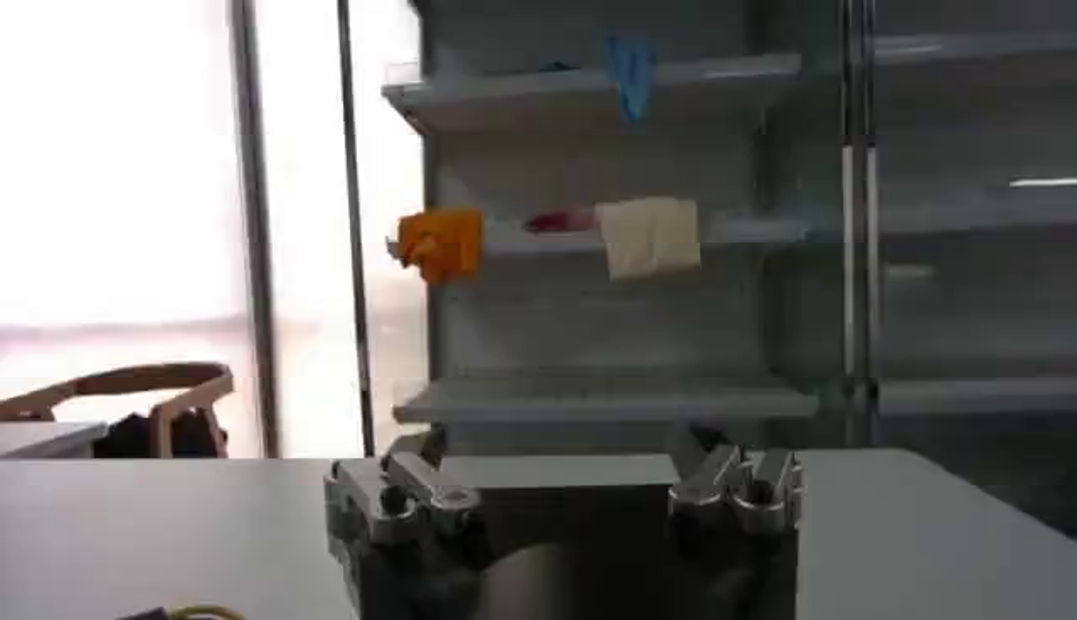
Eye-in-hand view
**Question:** How far is the cloth seen at 648,226 from where the picture was taken?
**Answer:** 1.145m.

**Question:** Exceeds 0.4m in width: the cloth seen at 648,226? Write 1 for yes and 0 for no.
**Answer:** 0

